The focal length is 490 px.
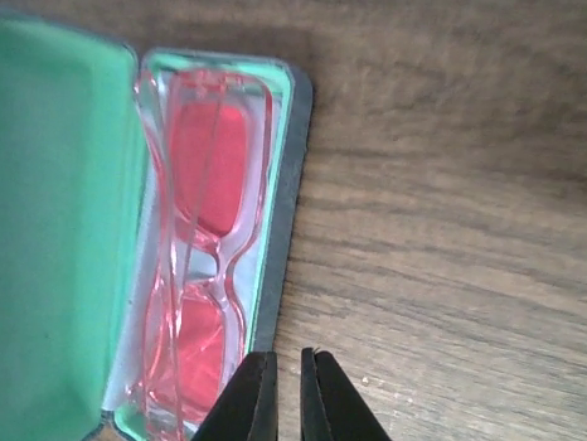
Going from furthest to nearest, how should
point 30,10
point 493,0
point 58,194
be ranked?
point 30,10, point 58,194, point 493,0

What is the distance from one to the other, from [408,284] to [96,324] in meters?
0.12

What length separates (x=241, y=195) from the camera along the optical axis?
177mm

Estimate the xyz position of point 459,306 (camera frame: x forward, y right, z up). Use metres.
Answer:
(0.152, 0.050, -0.026)

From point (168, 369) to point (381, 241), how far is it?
10.3cm

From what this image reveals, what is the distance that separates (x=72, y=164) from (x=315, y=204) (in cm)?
8.8

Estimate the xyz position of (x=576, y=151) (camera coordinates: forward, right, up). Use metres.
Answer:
(0.132, 0.076, 0.018)

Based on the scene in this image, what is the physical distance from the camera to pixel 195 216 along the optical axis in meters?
0.19

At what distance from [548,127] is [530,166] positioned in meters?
0.01

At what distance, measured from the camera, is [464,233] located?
149mm

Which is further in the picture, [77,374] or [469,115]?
[77,374]

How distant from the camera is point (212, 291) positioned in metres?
0.19

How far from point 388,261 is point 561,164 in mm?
57

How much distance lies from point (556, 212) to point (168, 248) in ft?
0.44

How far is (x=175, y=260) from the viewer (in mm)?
191

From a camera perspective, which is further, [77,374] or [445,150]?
[77,374]

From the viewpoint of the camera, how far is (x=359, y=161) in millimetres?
162

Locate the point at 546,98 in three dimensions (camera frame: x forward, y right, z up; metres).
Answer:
(0.134, 0.069, 0.033)

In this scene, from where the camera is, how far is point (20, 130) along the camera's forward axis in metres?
0.15

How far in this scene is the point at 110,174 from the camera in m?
0.19

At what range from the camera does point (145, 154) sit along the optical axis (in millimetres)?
189

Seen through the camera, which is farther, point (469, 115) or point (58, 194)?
point (58, 194)

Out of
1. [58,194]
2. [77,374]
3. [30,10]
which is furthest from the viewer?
[30,10]
